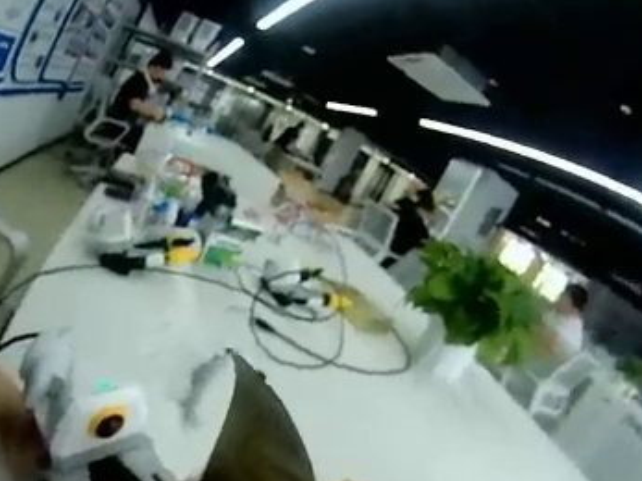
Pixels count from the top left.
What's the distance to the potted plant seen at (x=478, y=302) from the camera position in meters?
0.78

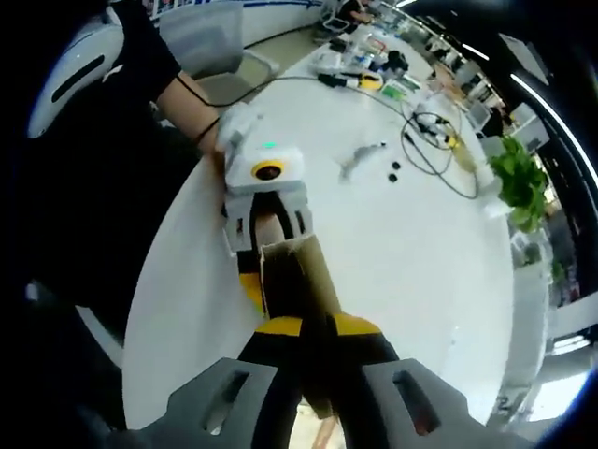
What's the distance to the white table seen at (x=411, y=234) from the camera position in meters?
0.37

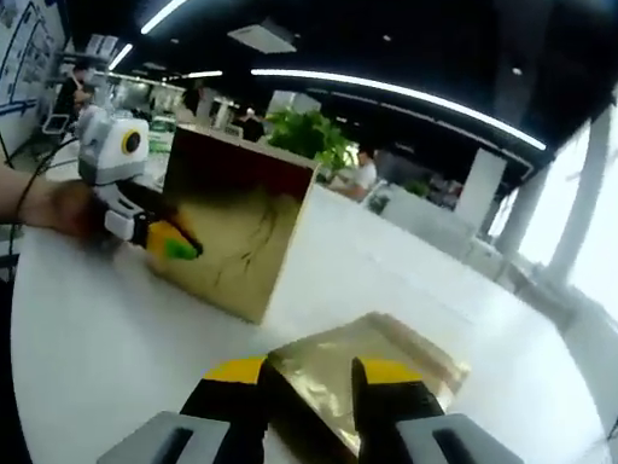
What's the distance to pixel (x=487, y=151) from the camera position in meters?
4.10

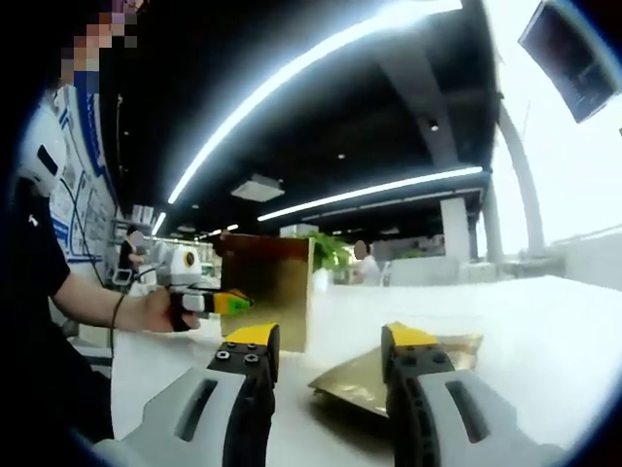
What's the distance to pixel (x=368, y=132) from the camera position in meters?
2.87

